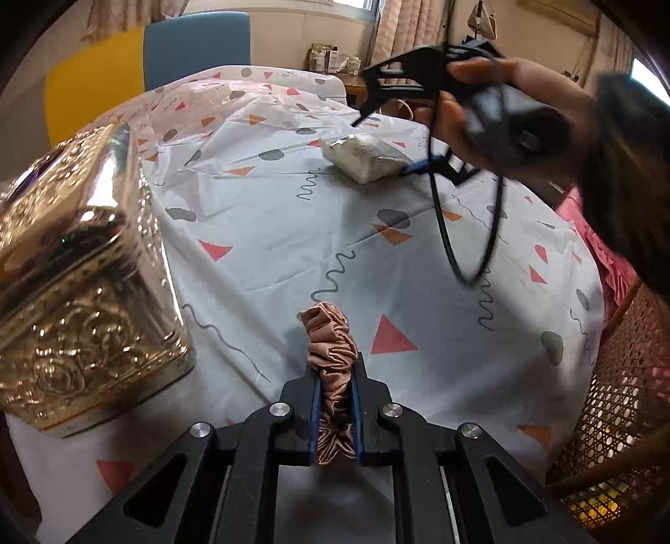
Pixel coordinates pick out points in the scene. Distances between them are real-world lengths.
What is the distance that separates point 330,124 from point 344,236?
30.2 centimetres

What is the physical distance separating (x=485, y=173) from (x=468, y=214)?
0.646ft

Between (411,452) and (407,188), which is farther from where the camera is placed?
(407,188)

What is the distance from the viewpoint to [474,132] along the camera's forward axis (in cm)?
9.5

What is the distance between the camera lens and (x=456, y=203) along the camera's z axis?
0.260m

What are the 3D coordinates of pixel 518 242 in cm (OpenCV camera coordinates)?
(21.1, -5.7, 23.4)

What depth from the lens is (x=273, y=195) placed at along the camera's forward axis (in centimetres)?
21.7

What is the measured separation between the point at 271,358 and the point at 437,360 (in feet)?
0.304

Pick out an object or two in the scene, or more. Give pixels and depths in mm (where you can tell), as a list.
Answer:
- scrunchie [331, 364]: 103 mm
- packet [364, 157]: 233 mm
- gold box [84, 272]

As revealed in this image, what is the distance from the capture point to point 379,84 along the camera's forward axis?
0.585 ft

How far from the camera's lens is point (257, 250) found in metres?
0.172

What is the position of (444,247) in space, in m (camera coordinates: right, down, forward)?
(0.095, -0.038, 0.203)

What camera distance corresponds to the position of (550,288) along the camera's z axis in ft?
0.636

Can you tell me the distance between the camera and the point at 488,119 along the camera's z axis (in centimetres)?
8.2

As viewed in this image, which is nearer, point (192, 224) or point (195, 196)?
point (192, 224)

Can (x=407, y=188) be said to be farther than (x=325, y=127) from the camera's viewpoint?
No

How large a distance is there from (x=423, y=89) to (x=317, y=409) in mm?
250

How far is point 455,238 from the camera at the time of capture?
21.5 cm
